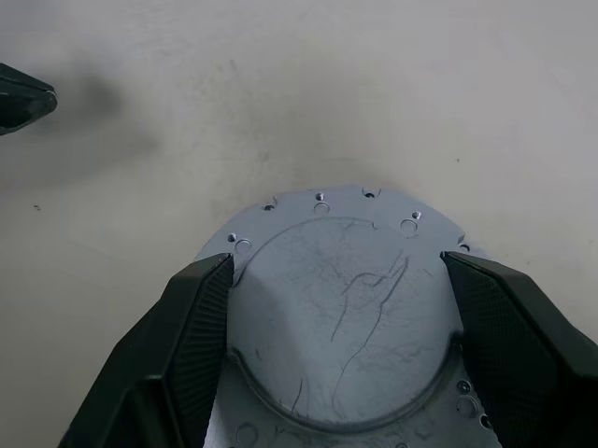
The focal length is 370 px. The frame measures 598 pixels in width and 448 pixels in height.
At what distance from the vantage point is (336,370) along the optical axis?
0.270 feet

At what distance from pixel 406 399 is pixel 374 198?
0.054m

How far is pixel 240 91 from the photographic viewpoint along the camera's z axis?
0.513 ft

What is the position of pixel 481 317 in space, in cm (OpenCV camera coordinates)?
(3.9, 1.9, 7.8)

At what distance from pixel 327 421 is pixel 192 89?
140 mm

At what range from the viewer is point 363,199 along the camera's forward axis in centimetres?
10.7

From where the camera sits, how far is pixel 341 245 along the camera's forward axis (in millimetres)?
98

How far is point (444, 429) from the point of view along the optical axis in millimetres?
77

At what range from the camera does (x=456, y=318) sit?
0.088 metres

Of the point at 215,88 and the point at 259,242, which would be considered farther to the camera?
the point at 215,88

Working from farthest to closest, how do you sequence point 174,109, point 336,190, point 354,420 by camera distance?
1. point 174,109
2. point 336,190
3. point 354,420

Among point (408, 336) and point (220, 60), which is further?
point (220, 60)

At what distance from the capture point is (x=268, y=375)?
83mm

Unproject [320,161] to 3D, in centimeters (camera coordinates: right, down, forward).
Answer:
(0.8, -2.5, 14.2)

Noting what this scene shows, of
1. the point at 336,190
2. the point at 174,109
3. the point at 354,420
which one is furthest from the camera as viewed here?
the point at 174,109

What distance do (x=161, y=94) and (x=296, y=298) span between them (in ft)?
0.382

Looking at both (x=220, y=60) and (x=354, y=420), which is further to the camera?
(x=220, y=60)

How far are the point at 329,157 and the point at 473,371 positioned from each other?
0.295 feet

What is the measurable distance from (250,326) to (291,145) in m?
0.081

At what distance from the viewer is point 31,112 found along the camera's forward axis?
0.125 metres

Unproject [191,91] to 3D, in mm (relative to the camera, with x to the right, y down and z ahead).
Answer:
(-47, -59, 158)

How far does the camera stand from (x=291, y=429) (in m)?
0.077
